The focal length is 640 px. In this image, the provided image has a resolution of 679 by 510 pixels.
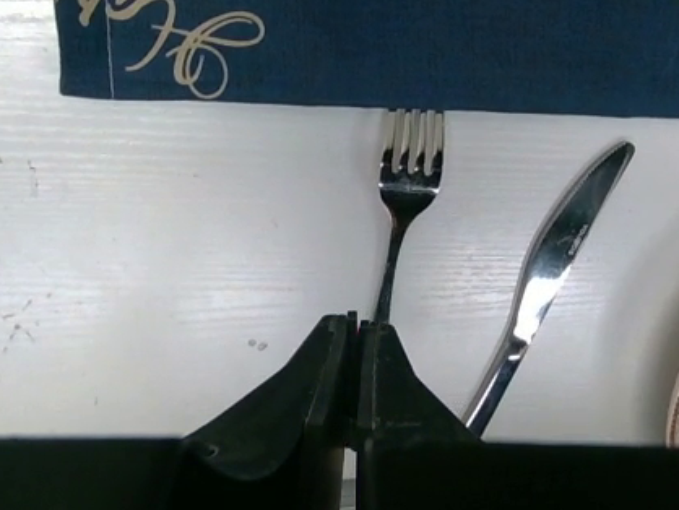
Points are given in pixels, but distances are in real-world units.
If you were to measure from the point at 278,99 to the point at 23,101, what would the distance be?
0.097m

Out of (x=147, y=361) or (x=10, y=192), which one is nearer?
(x=10, y=192)

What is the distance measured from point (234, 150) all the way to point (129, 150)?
0.042 meters

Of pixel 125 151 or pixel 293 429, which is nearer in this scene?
pixel 293 429

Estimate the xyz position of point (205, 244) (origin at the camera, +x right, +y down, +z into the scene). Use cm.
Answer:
(-5.8, -0.4, 28.2)

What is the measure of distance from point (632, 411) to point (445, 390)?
0.115m

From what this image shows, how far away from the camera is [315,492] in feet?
0.327

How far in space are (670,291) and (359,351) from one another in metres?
0.258

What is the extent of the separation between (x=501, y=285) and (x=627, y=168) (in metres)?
0.082

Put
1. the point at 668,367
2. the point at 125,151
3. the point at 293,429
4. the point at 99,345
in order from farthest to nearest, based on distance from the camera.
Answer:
the point at 668,367
the point at 99,345
the point at 125,151
the point at 293,429

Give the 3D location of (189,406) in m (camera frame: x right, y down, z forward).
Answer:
(-0.071, 0.073, 0.310)

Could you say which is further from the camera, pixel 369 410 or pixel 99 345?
pixel 99 345

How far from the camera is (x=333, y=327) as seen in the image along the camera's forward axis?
13.7 cm

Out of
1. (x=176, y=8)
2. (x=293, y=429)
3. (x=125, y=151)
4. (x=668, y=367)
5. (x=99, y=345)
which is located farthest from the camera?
(x=668, y=367)

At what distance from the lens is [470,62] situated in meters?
0.267

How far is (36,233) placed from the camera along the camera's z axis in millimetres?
271

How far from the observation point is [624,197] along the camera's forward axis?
302mm

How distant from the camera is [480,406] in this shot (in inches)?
12.96

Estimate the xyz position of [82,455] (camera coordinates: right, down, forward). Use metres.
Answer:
(-0.014, 0.011, 0.035)

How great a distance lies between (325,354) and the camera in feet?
0.392

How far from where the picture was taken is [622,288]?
0.320m

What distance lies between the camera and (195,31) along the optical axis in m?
0.247
